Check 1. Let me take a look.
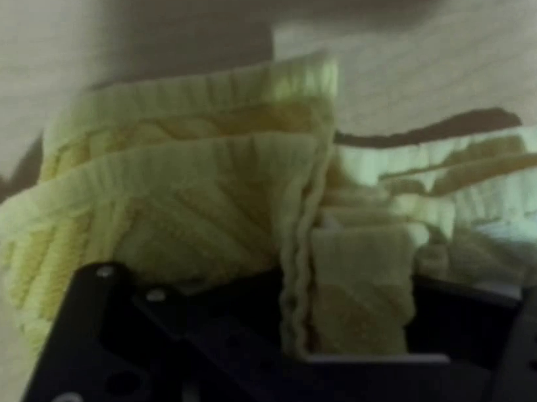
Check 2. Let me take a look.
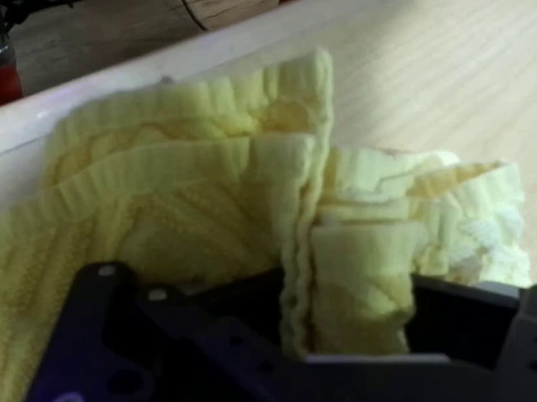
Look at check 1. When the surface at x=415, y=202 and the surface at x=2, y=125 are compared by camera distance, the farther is the surface at x=2, y=125.
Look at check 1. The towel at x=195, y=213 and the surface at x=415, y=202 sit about six centimetres from each other.
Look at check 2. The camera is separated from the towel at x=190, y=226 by thirteen centimetres.
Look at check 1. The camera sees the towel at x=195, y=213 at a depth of thirteen centimetres.
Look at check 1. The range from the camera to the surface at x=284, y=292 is thirteen centimetres.
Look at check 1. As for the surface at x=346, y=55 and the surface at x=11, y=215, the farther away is the surface at x=346, y=55.
